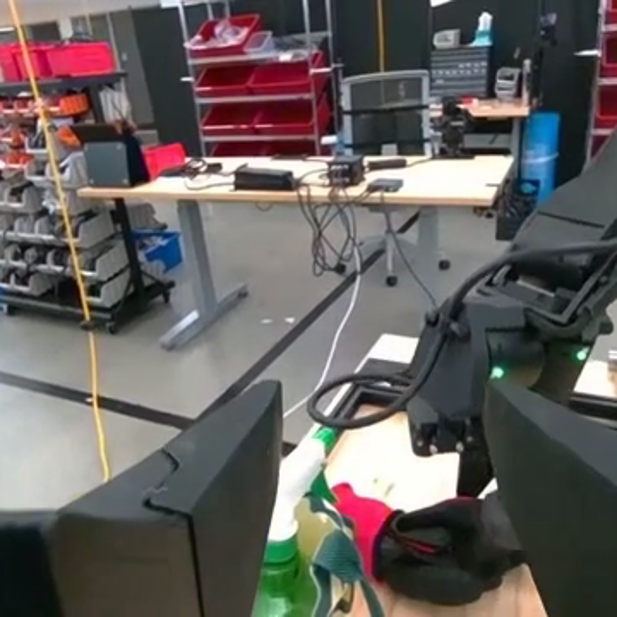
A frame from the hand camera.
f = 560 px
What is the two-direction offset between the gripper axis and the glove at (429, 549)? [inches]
You'd move 2.5 inches to the right and 10.8 inches down.
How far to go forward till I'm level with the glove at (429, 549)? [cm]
Around 25.8 centimetres to go.
